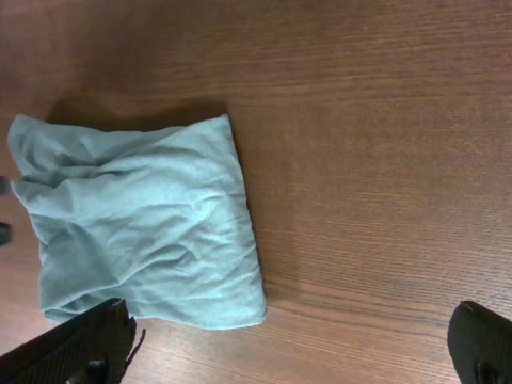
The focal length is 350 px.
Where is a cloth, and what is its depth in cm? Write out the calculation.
Position in the image: (130, 196)
Endpoints: (137, 131), (137, 316)
Size in the image = 316 - 131 = 185 px
True size ≈ 15.6 cm
Depth = focal length * true size / size in the image = 350 * 15.6 / 185 = 29.5 cm
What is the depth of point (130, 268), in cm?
28.6
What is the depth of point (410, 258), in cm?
24.6
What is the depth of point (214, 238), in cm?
25.9
